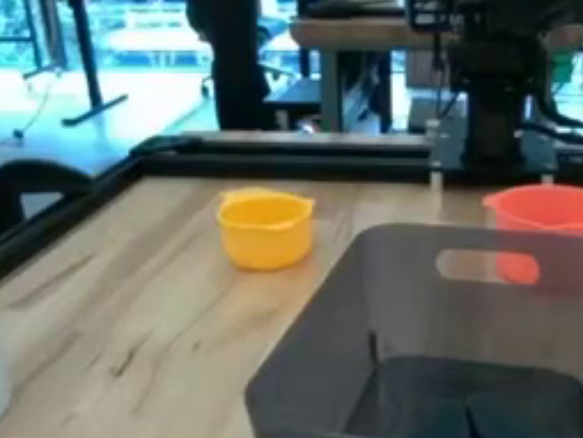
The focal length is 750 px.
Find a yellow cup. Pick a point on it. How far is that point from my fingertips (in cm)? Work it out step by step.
Where the fingertips would meet: at (461, 432), depth ≈ 11.0 cm
Yellow cup: at (265, 216), depth ≈ 59.6 cm
Ahead = object depth - fingertip depth = 59.6 - 11.0 = 48.6 cm
Right of the fingertips ≈ -11.2 cm
Down from the fingertips ≈ -8.8 cm
Total distance = √(ahead² + right² + down²) = √(48.6² + (-11.2)² + (-8.8)²) = 50.6 cm
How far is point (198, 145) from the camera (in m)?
0.829
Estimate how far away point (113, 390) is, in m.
0.426
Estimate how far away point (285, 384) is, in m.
0.313
